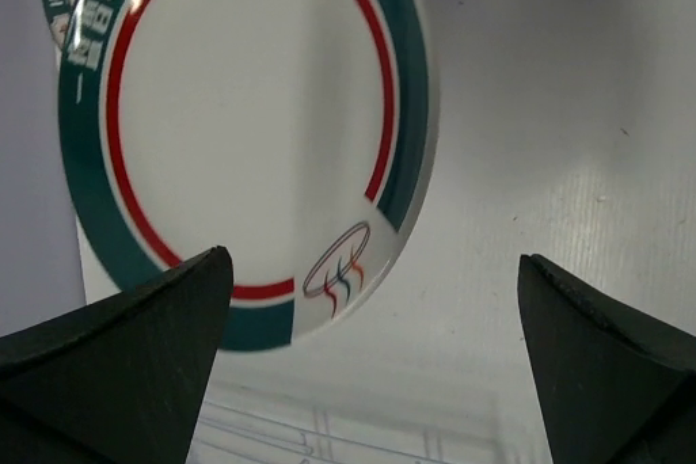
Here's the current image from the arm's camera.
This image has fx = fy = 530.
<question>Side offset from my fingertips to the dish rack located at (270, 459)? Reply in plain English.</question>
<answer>The left-right offset of the dish rack with respect to the end effector is 0.114 metres left.</answer>
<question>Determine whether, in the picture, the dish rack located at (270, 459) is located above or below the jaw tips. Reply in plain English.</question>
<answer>In the picture, the dish rack located at (270, 459) is below the jaw tips.</answer>
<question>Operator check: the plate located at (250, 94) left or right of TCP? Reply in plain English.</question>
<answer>Relative to my fingers, the plate located at (250, 94) is on my left.</answer>
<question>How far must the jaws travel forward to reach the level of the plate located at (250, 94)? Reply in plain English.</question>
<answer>Depth-wise, along the approach, the plate located at (250, 94) lies in front of the fingers by 0.103 metres.</answer>
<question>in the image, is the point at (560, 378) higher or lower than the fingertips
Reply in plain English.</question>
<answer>In the image, the point at (560, 378) appears lower than the fingertips.</answer>
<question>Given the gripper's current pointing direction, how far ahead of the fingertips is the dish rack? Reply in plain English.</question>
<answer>Depth-wise, along the approach, the dish rack lies in front of the fingers by 0.047 metres.</answer>
